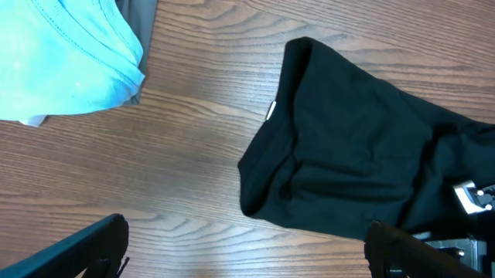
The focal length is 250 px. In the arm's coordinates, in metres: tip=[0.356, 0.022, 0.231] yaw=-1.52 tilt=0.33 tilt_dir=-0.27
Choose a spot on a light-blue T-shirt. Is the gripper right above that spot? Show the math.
Light-blue T-shirt: pixel (63, 54)
Spot straight below the gripper: (228, 139)
Offset right in the image ≈ -0.145 m
Offset up in the image ≈ 0.087 m
Image right, in the arm's axes = (cos(yaw), sin(yaw)) = (cos(-1.52), sin(-1.52)) = (0.051, -0.999)
Image up, in the arm's axes = (-sin(yaw), cos(yaw)) = (0.999, 0.051)
Move = offset right × image right + offset up × image up = -0.145 × (0.051, -0.999) + 0.087 × (0.999, 0.051) = (0.080, 0.149) m
New position = tip + move = (0.356, 0.022) + (0.080, 0.149) = (0.436, 0.171) m
Length of the move = √(0.080² + 0.149²) = 0.169 m
Lined up (within 0.02 m)? 0.169 ≥ 0.02, so no
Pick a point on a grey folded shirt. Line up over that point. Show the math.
Grey folded shirt: pixel (145, 16)
Spot straight below the gripper: (228, 139)
Offset right in the image ≈ -0.093 m
Offset up in the image ≈ 0.143 m
Image right, in the arm's axes = (cos(yaw), sin(yaw)) = (cos(-1.52), sin(-1.52)) = (0.051, -0.999)
Image up, in the arm's axes = (-sin(yaw), cos(yaw)) = (0.999, 0.051)
Move = offset right × image right + offset up × image up = -0.093 × (0.051, -0.999) + 0.143 × (0.999, 0.051) = (0.138, 0.100) m
New position = tip + move = (0.356, 0.022) + (0.138, 0.100) = (0.494, 0.122) m
Length of the move = √(0.138² + 0.100²) = 0.170 m
Lined up before moving (within 0.02 m)? 0.170 ≥ 0.02, so no
